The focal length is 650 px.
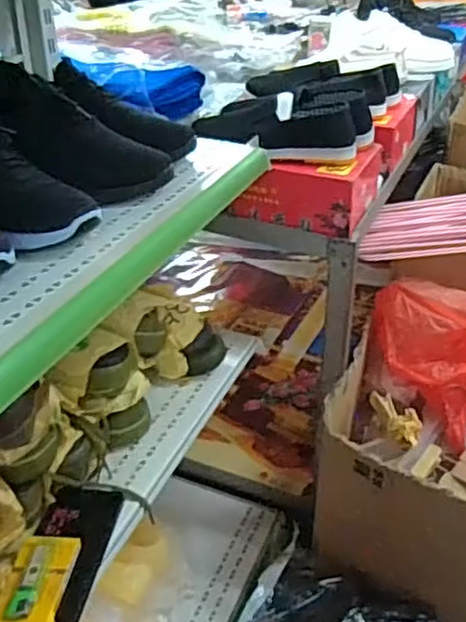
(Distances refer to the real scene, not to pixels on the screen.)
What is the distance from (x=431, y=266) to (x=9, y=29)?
798mm

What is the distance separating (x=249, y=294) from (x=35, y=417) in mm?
1178

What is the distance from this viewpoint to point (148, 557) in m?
1.096

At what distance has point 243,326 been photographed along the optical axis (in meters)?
1.677

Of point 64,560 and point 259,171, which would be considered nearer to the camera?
point 64,560

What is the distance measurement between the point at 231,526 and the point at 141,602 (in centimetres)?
19.9

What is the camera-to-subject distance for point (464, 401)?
1.073 meters

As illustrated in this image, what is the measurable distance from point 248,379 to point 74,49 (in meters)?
0.788

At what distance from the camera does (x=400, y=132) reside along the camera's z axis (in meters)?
1.082

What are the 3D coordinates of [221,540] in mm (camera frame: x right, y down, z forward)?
(-14, 386, 1169)

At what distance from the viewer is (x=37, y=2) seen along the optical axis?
0.874 meters

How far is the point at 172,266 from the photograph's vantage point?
1.907m

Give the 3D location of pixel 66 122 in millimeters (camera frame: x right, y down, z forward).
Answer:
(-183, -211, 726)

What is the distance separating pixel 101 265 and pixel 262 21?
5.498 feet

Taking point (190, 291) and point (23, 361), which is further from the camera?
point (190, 291)

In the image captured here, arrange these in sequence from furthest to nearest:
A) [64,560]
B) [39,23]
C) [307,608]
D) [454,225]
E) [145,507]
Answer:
[454,225]
[307,608]
[39,23]
[145,507]
[64,560]

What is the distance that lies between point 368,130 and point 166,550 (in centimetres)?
74.1

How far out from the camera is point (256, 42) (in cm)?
144.5

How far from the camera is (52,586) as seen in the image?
67.8cm

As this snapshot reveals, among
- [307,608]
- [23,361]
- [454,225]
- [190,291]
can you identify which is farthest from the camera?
[190,291]

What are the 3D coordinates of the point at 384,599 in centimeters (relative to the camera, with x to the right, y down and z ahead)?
(21.6, 40.1, 94.3)

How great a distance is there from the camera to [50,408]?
2.257 ft

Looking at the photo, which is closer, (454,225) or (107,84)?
(107,84)
